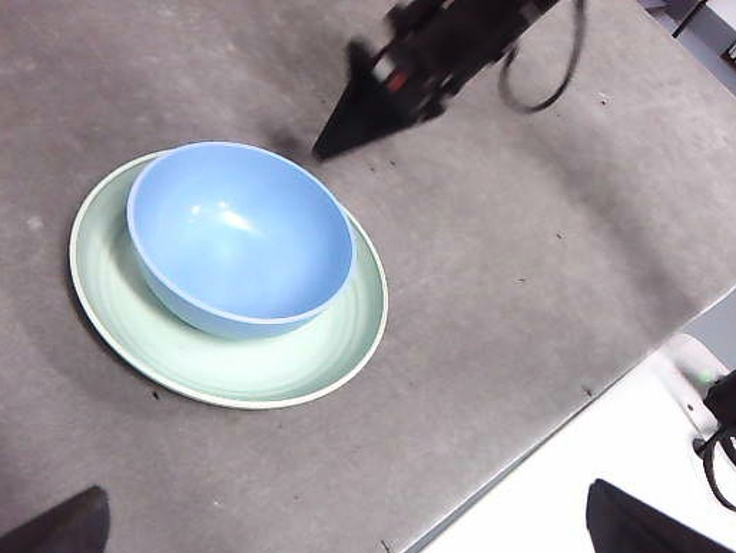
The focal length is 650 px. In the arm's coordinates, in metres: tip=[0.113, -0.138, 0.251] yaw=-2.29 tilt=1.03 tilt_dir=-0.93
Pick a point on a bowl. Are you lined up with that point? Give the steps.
Bowl: pixel (239, 231)
Going straight down, the gripper lands: below the image
Offset right in the image: about -0.009 m
Offset up in the image: about 0.276 m
Image right, in the arm's axes = (cos(yaw), sin(yaw)) = (cos(-2.29), sin(-2.29)) = (-0.659, -0.752)
Image up, in the arm's axes = (-sin(yaw), cos(yaw)) = (0.752, -0.659)
Move = offset right * image right + offset up * image up = -0.009 * (-0.659, -0.752) + 0.276 * (0.752, -0.659) = (0.213, -0.175) m
New position = tip + move = (0.113, -0.138) + (0.213, -0.175) = (0.326, -0.313) m
Length of the move = sqrt(0.213^2 + (-0.175)^2) = 0.276 m
Lined up (within 0.02 m)? 0.276 >= 0.02, so no
